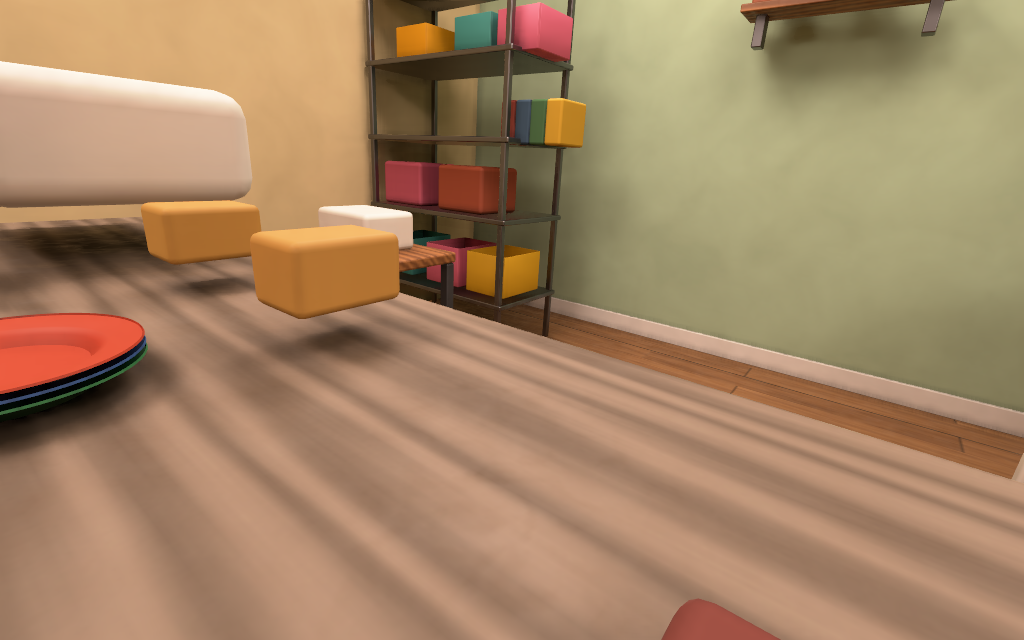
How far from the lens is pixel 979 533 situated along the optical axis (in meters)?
0.228

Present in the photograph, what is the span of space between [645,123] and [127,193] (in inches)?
95.62

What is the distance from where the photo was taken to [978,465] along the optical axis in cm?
167.9

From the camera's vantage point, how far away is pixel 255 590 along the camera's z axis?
0.178 meters

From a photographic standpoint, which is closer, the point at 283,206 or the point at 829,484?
the point at 829,484

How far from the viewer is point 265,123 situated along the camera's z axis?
215.8 cm

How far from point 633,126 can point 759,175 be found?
70.0cm

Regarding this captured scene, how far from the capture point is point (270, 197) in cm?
225.1

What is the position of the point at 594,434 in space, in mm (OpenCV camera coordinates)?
(51, 71, 294)

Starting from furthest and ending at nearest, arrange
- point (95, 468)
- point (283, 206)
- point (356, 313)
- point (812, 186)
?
point (283, 206) > point (812, 186) > point (356, 313) > point (95, 468)

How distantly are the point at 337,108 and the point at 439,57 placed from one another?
0.626 metres

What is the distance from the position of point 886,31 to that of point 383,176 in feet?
7.811

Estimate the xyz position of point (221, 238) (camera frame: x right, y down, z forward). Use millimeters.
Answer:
(-323, -91, 531)

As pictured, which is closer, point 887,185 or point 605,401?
point 605,401

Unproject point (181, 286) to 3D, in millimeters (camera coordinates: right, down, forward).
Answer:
(-381, -39, 550)

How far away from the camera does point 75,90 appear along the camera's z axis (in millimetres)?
529

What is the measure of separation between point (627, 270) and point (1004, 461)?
171.6 cm

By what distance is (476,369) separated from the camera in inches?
14.78

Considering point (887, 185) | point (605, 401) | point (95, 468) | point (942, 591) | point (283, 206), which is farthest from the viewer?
point (283, 206)

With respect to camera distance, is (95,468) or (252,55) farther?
(252,55)

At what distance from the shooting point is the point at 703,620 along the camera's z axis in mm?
137

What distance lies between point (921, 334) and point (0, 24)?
3500 mm

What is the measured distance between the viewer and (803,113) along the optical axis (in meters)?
2.094
